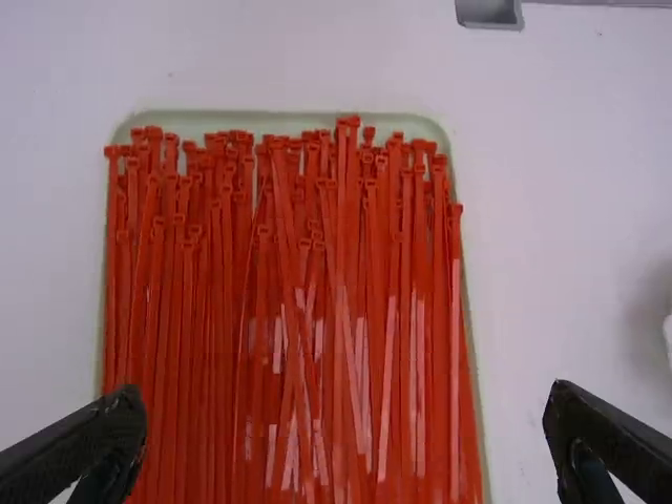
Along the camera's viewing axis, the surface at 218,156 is 12.1 inches out.
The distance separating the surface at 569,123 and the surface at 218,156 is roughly 12.1 inches.
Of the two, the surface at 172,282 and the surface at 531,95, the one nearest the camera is the surface at 172,282.
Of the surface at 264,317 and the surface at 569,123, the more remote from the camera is the surface at 569,123.
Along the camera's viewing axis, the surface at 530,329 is 12.7 inches out.
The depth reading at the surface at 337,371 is 11.3 inches.
